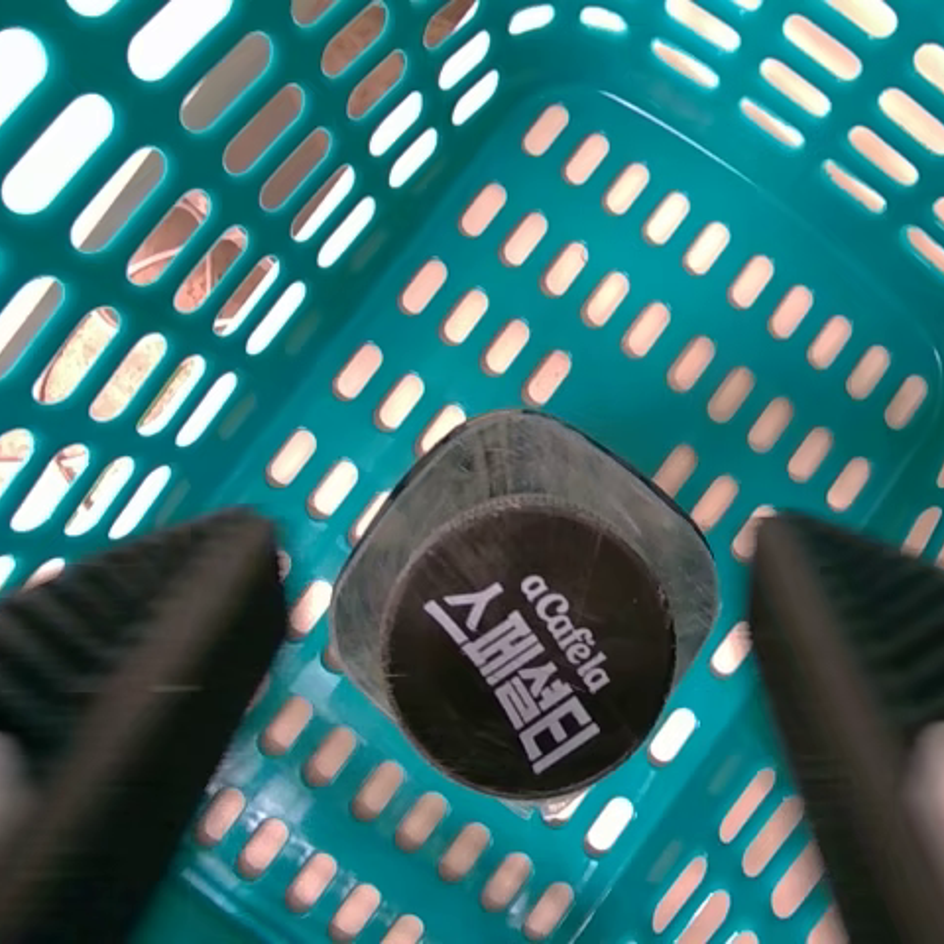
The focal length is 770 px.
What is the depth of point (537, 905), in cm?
26.1
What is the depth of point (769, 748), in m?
0.24
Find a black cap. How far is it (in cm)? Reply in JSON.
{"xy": [526, 620], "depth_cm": 10.0}
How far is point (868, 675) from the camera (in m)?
0.08
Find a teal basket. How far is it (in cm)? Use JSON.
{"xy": [846, 260], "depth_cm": 27.7}
